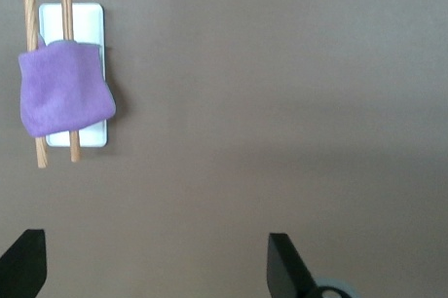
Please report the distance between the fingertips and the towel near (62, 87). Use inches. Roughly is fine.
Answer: Approximately 16 inches.
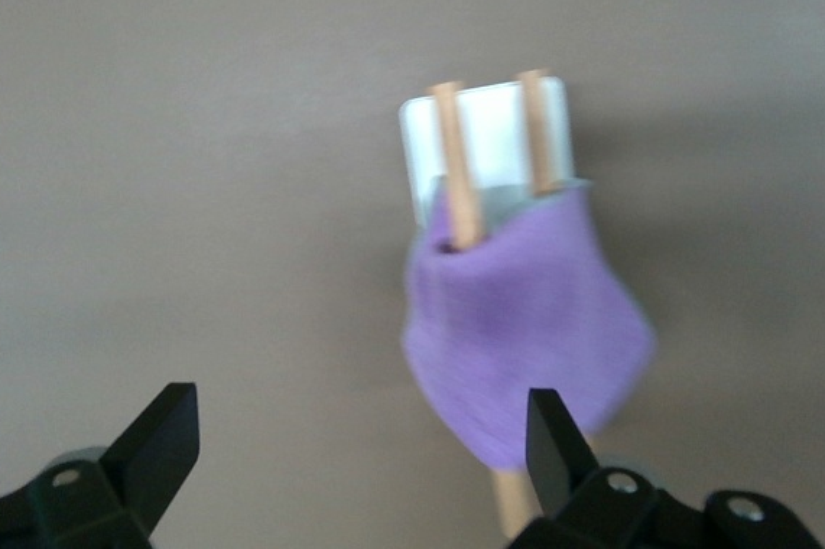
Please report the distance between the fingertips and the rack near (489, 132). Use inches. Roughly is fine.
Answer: Approximately 10 inches.
